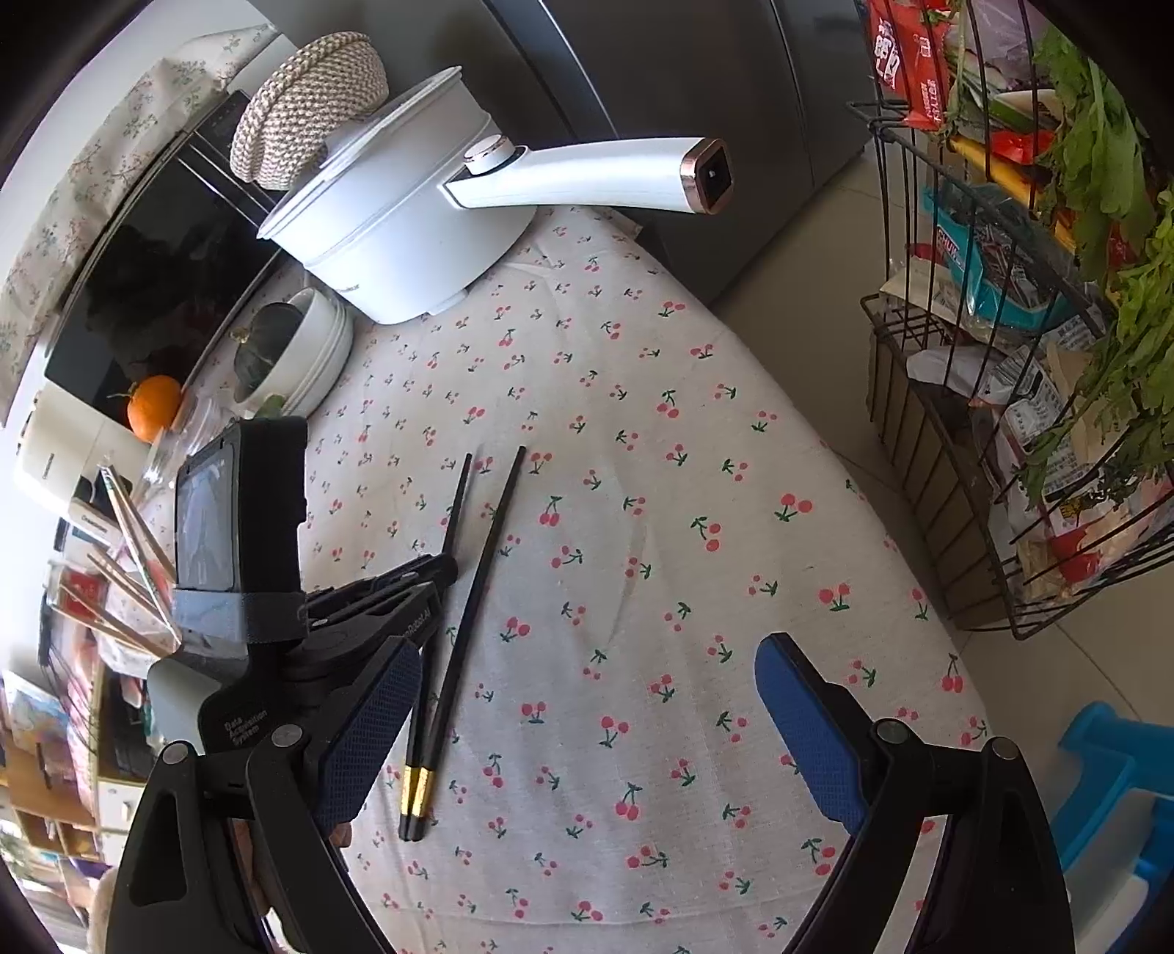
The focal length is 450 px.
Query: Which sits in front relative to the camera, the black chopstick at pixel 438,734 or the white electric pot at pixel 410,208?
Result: The black chopstick is nearer.
